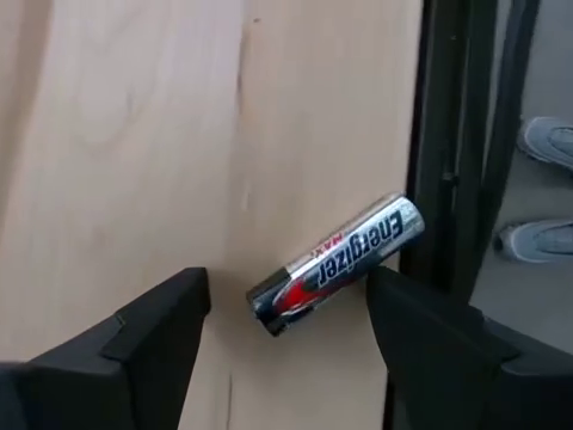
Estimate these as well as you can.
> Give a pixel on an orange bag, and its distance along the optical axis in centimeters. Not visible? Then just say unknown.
unknown
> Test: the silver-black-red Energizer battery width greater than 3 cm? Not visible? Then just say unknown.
no
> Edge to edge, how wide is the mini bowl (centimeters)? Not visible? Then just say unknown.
unknown
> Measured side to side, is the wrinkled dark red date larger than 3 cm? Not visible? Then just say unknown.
unknown
